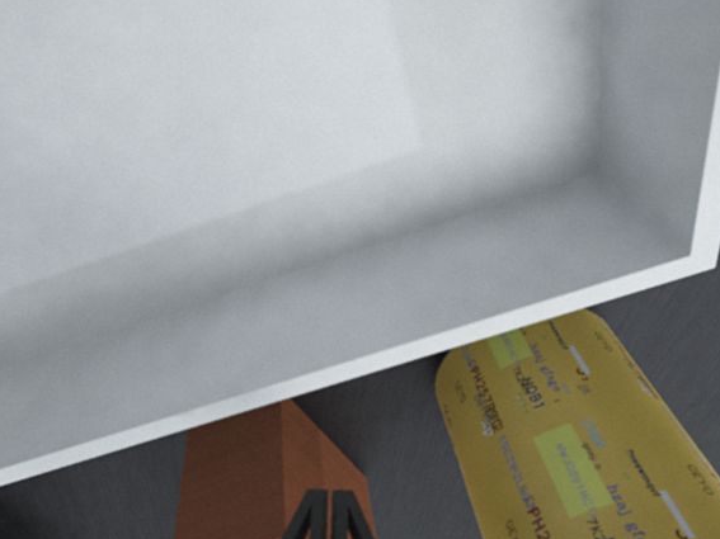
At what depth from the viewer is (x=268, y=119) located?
133mm

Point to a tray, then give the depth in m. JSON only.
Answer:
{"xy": [300, 173], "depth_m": 0.144}

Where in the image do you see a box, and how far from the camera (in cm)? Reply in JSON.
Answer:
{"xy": [255, 483], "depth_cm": 18.0}

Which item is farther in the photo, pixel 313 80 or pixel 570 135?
pixel 570 135

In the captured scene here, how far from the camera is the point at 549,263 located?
0.138 m

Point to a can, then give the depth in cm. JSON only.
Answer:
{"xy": [579, 453], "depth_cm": 14.9}

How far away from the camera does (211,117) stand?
13.0cm

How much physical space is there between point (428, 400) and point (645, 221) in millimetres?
121

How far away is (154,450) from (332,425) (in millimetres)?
77

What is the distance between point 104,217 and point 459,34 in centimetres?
10.8

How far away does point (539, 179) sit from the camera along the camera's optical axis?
0.158m

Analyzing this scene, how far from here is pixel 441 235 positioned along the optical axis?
15.9 cm

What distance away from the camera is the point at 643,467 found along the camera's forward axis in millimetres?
143

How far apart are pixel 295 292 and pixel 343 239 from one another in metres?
0.022

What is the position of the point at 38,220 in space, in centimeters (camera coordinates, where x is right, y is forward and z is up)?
(-9.0, 14.1, 1.4)

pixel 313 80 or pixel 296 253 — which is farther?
pixel 296 253

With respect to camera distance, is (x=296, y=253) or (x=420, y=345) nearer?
(x=420, y=345)

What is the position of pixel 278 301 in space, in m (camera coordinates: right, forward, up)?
(-0.025, 0.158, -0.010)

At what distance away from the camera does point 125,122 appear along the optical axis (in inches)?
5.03

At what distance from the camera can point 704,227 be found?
122 millimetres
